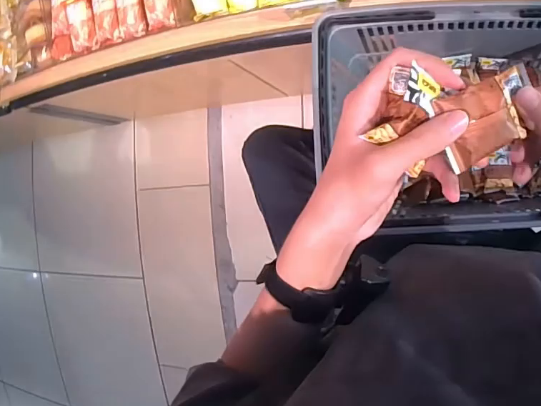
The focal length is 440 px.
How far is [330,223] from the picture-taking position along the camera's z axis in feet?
1.005

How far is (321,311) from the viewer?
357 millimetres

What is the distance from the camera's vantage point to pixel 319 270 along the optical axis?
341mm

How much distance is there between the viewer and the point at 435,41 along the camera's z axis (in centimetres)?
63.5

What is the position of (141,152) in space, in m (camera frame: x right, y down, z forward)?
(-0.427, -0.157, 1.381)

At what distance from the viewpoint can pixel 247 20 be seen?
65.0cm

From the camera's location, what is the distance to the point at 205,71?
4.230 ft

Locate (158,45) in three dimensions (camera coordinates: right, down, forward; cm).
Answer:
(-21.0, -26.7, 72.5)

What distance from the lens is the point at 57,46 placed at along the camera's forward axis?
2.335ft

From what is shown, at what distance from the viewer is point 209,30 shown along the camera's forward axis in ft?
2.221

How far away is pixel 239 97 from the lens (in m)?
1.286
